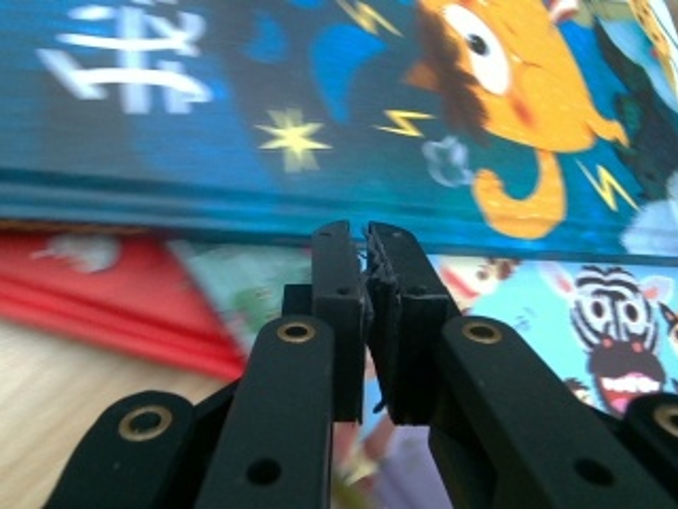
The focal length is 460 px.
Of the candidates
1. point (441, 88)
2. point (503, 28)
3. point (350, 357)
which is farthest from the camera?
point (503, 28)

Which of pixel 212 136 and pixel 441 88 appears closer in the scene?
pixel 212 136

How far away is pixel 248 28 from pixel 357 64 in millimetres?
32

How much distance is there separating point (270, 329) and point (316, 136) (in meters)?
0.060

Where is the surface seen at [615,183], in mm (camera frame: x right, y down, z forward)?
(99, -26, 171)

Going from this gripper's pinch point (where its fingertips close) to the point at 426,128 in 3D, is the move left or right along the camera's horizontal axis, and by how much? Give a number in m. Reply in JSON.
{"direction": "right", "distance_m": 0.022}

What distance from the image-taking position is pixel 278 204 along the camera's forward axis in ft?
0.341

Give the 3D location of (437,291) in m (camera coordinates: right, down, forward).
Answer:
(0.017, 0.006, 0.079)

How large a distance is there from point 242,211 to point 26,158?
4.3 centimetres

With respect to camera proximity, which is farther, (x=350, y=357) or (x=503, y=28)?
(x=503, y=28)

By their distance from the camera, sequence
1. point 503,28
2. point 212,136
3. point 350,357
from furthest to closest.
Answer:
1. point 503,28
2. point 212,136
3. point 350,357

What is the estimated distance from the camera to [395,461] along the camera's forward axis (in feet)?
0.369

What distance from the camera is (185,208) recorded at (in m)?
0.095

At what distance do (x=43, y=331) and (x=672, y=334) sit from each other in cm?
19.9

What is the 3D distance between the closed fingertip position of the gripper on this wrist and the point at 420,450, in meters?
0.049

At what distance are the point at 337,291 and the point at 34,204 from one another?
61mm

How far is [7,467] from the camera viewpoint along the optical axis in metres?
0.098

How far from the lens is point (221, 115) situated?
10.5 cm

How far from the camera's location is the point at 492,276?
14.2 centimetres

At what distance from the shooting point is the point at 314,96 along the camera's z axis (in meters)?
0.121

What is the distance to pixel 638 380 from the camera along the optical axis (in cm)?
15.3

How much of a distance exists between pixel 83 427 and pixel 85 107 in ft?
0.241

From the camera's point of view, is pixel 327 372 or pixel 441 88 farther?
pixel 441 88

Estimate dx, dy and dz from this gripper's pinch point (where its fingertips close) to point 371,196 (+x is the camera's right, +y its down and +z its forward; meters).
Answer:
(0.005, -0.017, 0.005)

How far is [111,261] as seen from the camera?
0.109m

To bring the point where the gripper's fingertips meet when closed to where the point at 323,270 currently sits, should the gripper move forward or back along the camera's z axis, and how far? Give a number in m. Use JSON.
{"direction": "back", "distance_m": 0.025}

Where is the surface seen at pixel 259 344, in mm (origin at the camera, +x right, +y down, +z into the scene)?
(-12, 14, 70)
